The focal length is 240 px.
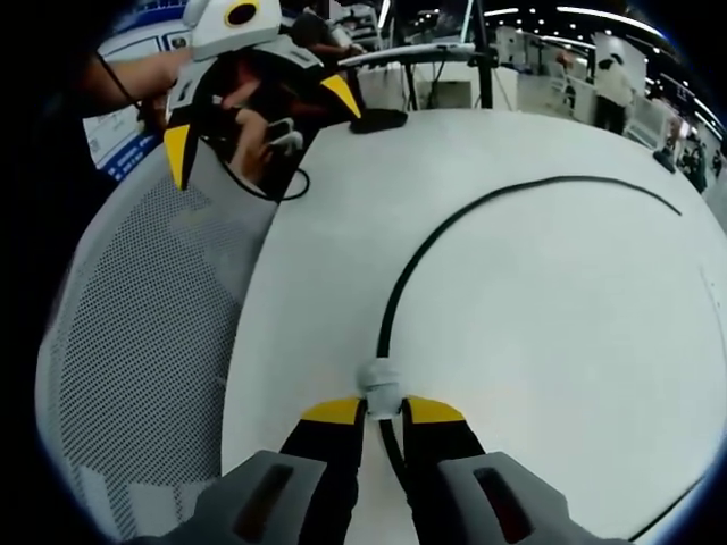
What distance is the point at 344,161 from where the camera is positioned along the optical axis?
0.981 ft

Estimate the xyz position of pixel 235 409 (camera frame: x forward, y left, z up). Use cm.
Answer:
(13.4, 9.9, -9.1)

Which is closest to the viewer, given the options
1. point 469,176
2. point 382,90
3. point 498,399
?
point 498,399

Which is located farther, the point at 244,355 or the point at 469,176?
the point at 469,176

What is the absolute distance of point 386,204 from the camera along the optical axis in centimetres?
22.2

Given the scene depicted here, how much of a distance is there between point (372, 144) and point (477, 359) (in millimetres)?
322

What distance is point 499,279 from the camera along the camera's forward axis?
154 millimetres

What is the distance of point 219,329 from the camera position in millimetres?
187

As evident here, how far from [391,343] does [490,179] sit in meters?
0.20

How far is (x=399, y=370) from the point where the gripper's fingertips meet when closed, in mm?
17

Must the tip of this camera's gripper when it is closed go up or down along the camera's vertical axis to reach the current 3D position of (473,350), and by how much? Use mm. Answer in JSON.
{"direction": "up", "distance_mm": 21}

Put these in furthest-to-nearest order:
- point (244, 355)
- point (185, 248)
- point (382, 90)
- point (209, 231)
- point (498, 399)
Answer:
1. point (382, 90)
2. point (209, 231)
3. point (185, 248)
4. point (244, 355)
5. point (498, 399)

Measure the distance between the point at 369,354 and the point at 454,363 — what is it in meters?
0.05

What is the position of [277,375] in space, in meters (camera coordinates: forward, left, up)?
(0.145, 0.065, -0.063)

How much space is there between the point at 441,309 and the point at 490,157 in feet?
0.74

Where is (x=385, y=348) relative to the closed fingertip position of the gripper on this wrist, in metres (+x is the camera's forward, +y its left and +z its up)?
(0.013, -0.003, 0.023)

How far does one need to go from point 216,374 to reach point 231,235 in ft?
0.47

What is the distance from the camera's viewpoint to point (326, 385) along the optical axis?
0.447ft

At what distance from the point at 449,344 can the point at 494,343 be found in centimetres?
2.9

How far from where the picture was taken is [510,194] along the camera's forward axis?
7.95 inches

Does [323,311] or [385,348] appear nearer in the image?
[385,348]

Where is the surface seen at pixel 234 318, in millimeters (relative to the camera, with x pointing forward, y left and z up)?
(202, 134, -35)

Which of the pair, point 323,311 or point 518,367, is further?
point 323,311

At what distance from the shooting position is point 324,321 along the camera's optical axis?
162 mm

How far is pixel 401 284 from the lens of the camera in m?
0.16

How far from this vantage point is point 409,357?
13.7cm

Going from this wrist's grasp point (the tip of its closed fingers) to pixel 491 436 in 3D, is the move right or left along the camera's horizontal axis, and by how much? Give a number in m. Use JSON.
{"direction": "right", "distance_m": 0.060}
